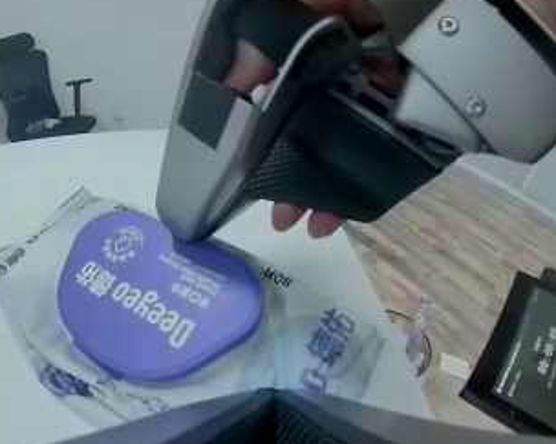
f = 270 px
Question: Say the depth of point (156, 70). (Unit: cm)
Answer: 223.6

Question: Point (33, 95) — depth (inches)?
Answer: 61.1

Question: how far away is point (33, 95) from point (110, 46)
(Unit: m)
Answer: 0.730

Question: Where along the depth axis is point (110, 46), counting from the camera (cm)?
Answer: 189.2

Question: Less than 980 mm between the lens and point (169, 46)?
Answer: No.

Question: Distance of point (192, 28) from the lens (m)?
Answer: 2.233

